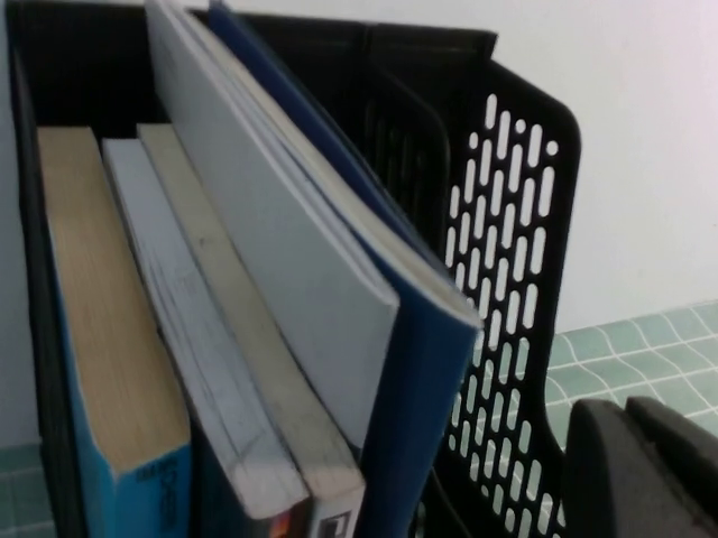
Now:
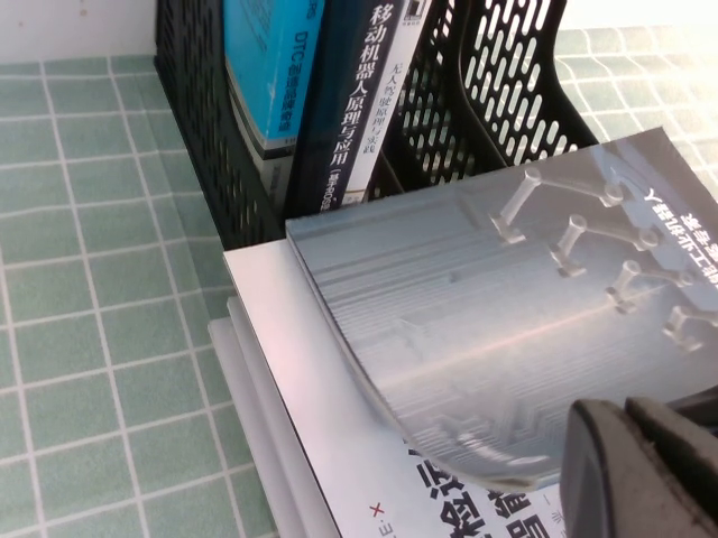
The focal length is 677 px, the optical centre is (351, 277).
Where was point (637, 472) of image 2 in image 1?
on the gripper
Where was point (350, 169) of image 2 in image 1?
out of view
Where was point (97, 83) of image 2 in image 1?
out of view
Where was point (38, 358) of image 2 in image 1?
out of view
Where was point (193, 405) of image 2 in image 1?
out of view
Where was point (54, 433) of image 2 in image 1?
out of view
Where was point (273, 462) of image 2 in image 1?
out of view
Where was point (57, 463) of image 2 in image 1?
out of view
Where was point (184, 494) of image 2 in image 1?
out of view
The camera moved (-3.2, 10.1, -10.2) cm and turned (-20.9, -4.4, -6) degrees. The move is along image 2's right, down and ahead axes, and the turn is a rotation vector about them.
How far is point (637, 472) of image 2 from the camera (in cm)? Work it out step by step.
Same point in image 1: it moves with the camera, so can't triangulate
Depth ≈ 8.6 cm
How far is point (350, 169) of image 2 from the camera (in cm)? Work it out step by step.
Same point in image 1: out of view, so can't triangulate
Depth ≈ 33.9 cm
